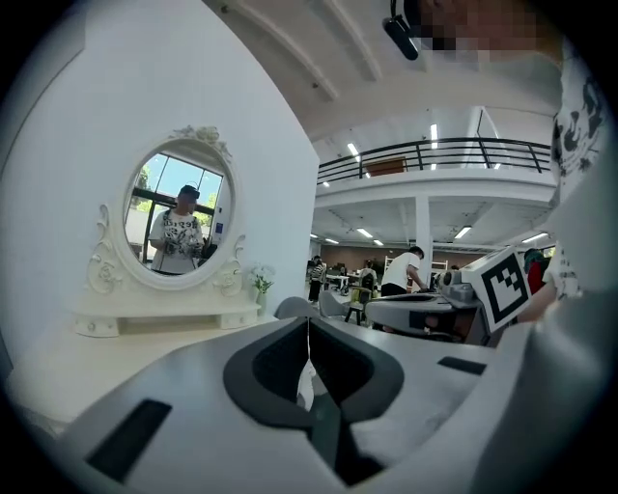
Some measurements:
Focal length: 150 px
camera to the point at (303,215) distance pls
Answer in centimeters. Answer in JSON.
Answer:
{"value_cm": 109.6}
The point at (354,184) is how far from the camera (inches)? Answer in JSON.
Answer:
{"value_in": 106.7}
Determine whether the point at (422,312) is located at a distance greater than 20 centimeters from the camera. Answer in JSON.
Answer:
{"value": false}
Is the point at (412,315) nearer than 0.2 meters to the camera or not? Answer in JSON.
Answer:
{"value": true}
